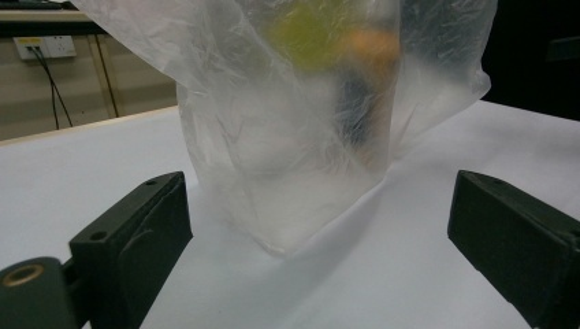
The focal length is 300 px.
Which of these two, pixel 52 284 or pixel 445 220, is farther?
pixel 445 220

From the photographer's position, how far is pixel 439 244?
241 millimetres

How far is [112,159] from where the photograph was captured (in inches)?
12.96

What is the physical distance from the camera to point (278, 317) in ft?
0.59

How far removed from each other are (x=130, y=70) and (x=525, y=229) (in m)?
1.69

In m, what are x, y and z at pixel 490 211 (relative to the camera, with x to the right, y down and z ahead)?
(0.054, 0.013, 0.080)

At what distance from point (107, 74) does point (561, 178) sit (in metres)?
1.62

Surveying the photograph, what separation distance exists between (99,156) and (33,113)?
1218 mm

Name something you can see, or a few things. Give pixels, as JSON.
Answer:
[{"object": "bag", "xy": [287, 137]}]

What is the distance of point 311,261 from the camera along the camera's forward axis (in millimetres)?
220

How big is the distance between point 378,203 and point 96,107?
59.55 inches

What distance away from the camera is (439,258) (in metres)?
0.23

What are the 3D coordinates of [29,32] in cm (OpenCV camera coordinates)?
(-72.3, -36.7, 81.9)

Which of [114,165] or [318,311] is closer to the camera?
[318,311]

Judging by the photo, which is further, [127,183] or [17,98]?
[17,98]

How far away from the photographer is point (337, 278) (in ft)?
0.68

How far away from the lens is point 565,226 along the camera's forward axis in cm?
6.4

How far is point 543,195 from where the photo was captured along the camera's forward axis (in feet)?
1.03
